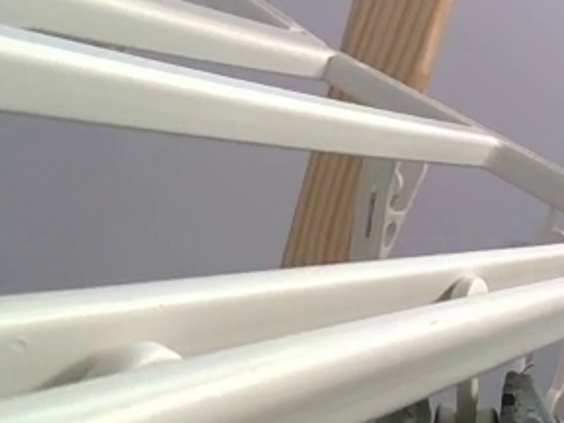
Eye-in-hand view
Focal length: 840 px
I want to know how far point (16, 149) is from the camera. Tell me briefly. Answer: 0.665 metres from the camera.
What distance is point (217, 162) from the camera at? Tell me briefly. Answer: Somewhere near 0.675 metres.
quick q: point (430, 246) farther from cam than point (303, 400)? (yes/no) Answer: Yes.
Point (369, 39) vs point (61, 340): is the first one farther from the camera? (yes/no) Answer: Yes.
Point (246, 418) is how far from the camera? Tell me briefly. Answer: About 0.094 metres from the camera.
